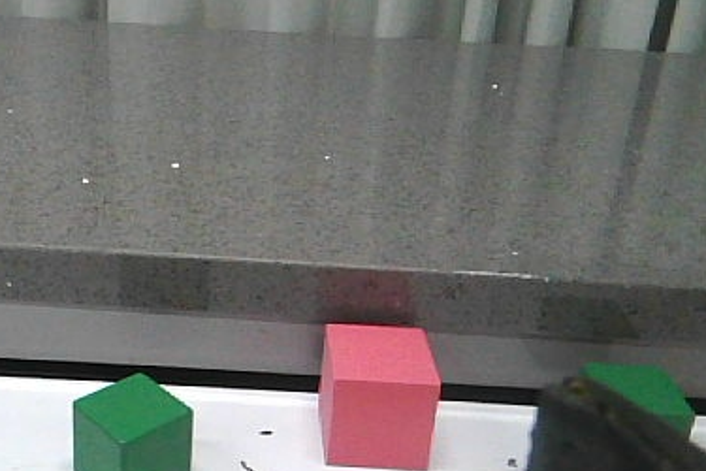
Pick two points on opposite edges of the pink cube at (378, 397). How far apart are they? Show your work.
Actual size ≈ 8.1 cm
Edge pixels: (374, 465), (383, 326)
Apparent size = √((383 - 374)² + (465 - 326)²) = 139 px
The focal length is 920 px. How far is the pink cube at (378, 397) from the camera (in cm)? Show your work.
Distance from the camera = focal length × actual size / apparent size = 920 × 8.1 / 139 = 53.6 cm
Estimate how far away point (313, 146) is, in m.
0.764
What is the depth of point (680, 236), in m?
0.633
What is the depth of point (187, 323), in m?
0.588
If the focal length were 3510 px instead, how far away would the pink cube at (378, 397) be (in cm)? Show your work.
Distance from the camera = focal length × actual size / apparent size = 3510 × 8.1 / 139 = 204.5 cm
